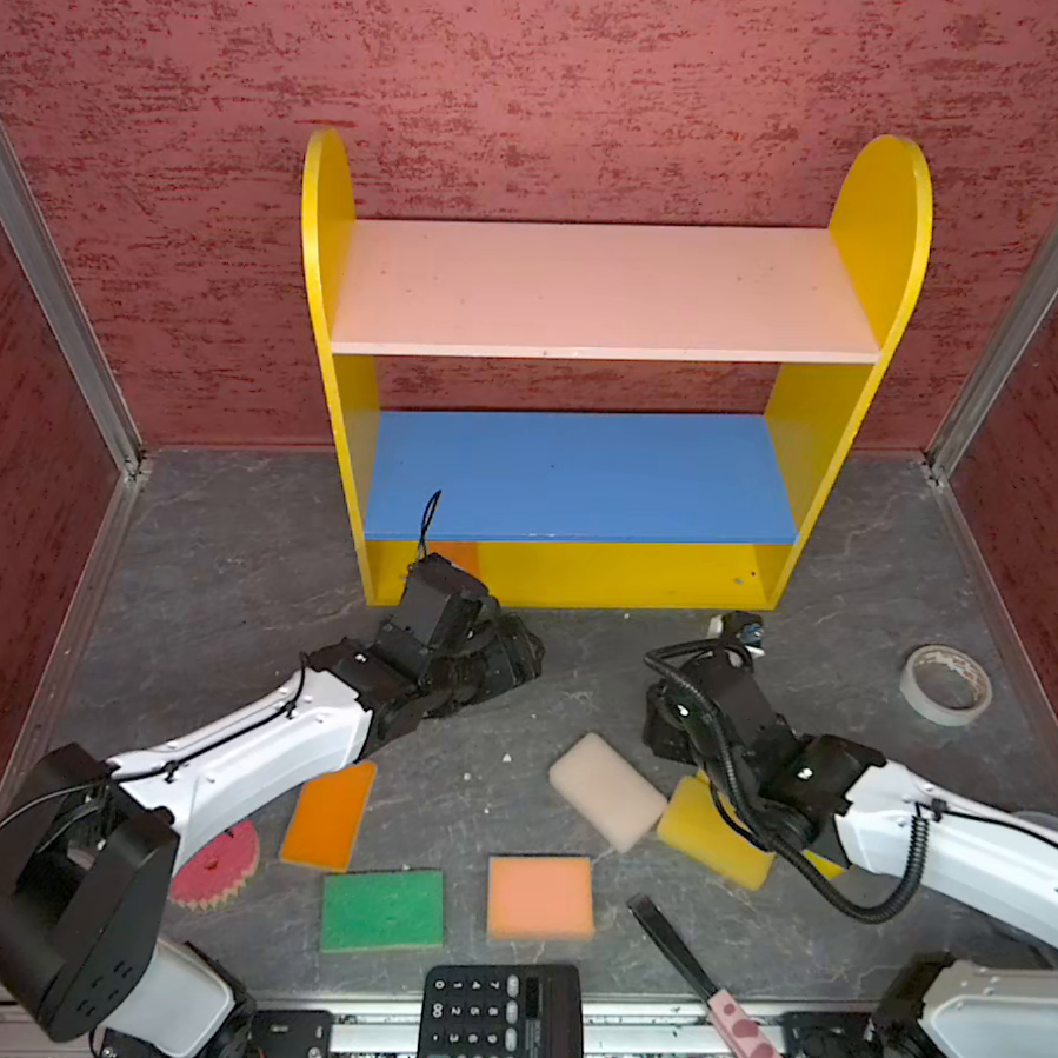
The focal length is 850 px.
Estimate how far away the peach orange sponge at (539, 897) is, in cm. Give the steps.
True size ≈ 10.6 cm
Edges: (484, 897), (594, 897)
Size in pixels = 594 − 484 = 110 px
Depth = focal length × true size ÷ size in pixels = 850 × 10.6 ÷ 110 = 81.9 cm
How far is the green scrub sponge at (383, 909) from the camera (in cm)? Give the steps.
True size ≈ 12.3 cm
Edges: (319, 909), (447, 909)
Size in pixels = 447 − 319 = 128 px
Depth = focal length × true size ÷ size in pixels = 850 × 12.3 ÷ 128 = 81.7 cm
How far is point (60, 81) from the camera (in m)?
0.880
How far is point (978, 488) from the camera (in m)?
1.211
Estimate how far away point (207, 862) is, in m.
0.829
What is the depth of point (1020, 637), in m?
1.104
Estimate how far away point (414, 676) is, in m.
0.672
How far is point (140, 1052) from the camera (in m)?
0.750
